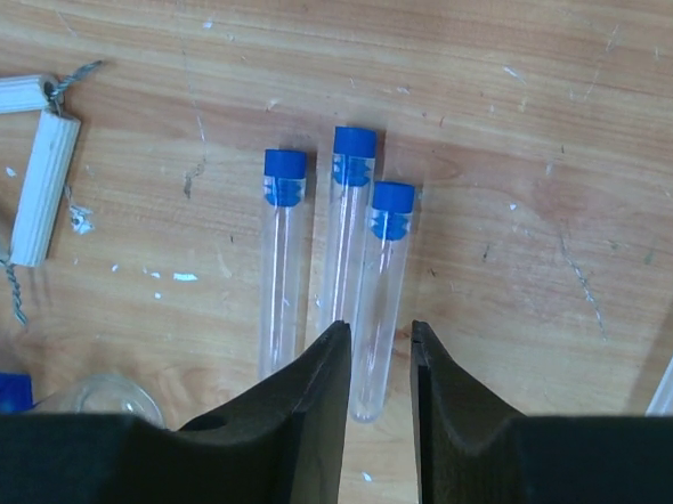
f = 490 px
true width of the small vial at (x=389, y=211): 0.5 inches
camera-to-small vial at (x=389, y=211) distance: 6.0 inches
